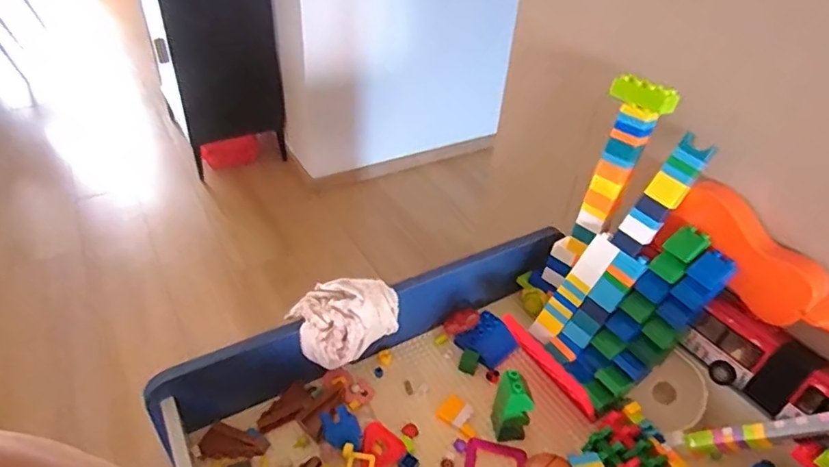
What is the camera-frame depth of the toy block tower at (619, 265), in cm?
60.0
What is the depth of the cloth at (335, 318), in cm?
59.7
